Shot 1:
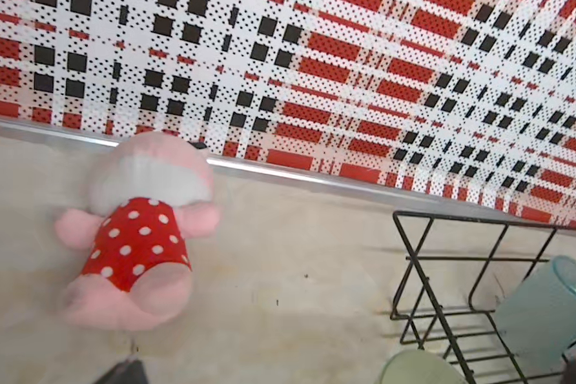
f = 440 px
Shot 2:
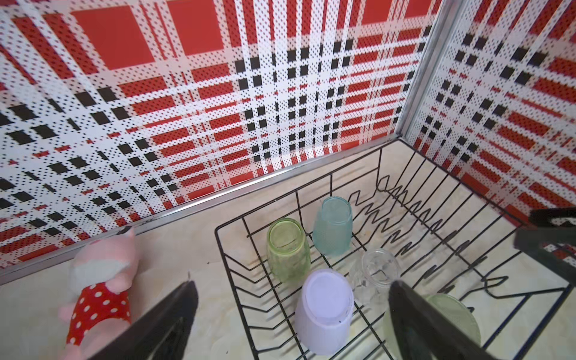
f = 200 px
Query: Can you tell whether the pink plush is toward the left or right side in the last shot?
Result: Left
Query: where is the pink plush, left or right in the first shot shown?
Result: Left
